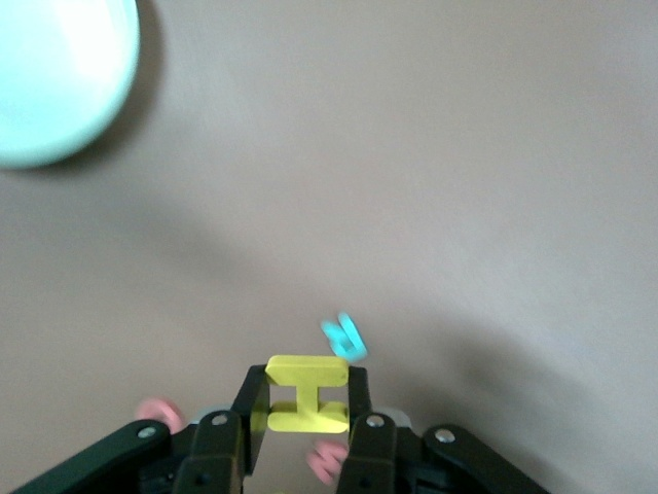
<question>The mint plate at (x=58, y=77) is the goal: which vertical direction on screen gets the teal letter there?</question>
<answer>Up.</answer>
<question>is the teal letter too wide for a gripper opening of 49 mm? Return a boolean.</question>
<answer>False</answer>
<question>With respect to the teal letter, is the mint plate at (x=58, y=77) on the right or the left as seen in the photo?</question>
<answer>Left.</answer>
